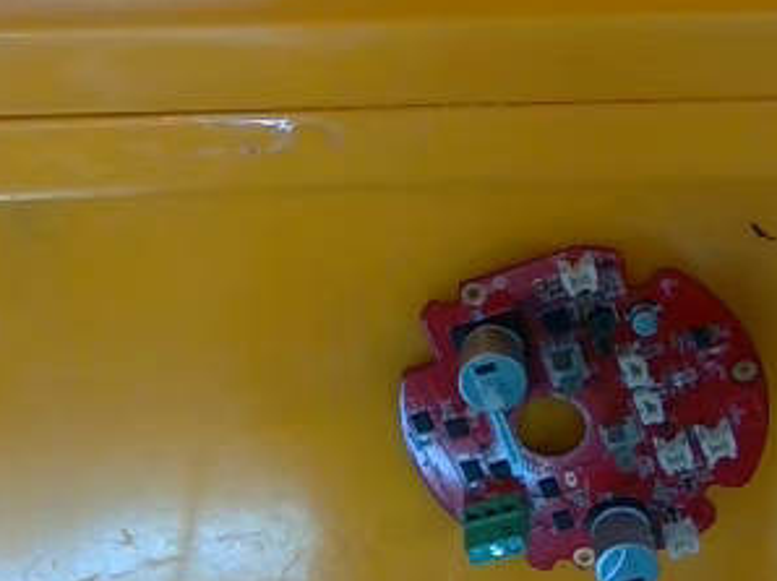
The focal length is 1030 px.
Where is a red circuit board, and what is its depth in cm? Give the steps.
Pixel: (663, 392)
Endpoints: (402, 423), (765, 385)
Size in pixels = sqrt((765 - 402)^2 + (423 - 385)^2) = 365 px
True size: about 9.2 cm
Distance = focal length * true size / size in pixels = 1030 * 9.2 / 365 = 26.0 cm
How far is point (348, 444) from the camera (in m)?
0.269
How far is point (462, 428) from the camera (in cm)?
26.4
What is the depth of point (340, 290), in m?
0.256
